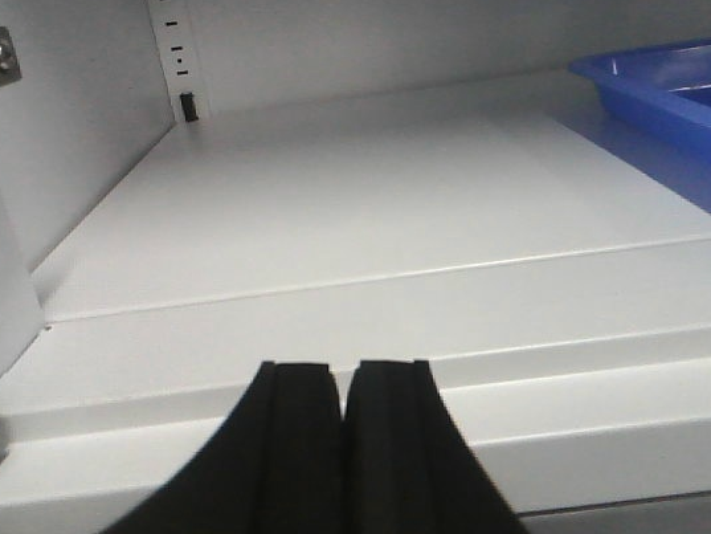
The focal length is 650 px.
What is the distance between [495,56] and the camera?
550mm

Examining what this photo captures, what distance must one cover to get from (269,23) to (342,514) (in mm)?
510

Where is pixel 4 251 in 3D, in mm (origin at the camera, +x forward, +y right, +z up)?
(210, -114, 5)

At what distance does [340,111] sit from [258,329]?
0.328 metres

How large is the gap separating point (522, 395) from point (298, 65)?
1.414ft

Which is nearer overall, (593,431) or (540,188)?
(593,431)

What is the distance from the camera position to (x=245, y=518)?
74 mm

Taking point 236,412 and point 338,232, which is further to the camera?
point 338,232

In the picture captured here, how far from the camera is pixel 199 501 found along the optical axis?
77 millimetres

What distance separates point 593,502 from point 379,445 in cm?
10.5

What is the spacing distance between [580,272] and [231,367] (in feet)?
0.393

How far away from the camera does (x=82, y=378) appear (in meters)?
0.198

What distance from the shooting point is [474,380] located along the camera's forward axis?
0.182 metres

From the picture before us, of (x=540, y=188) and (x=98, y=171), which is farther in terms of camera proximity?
(x=98, y=171)

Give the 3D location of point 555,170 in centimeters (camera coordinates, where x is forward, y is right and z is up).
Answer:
(31.7, 9.8, 4.7)

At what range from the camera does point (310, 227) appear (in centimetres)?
29.1

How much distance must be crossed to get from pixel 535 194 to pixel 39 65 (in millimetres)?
240

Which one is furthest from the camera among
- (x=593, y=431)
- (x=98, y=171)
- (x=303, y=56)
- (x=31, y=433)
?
(x=303, y=56)

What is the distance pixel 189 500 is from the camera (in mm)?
77

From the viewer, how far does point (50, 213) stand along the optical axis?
11.96 inches

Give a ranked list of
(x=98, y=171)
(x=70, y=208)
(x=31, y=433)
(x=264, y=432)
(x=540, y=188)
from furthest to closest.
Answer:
(x=98, y=171)
(x=70, y=208)
(x=540, y=188)
(x=31, y=433)
(x=264, y=432)

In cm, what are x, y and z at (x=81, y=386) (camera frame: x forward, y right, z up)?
(19.4, -8.1, -3.5)

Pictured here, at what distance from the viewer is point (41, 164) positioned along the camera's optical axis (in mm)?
299
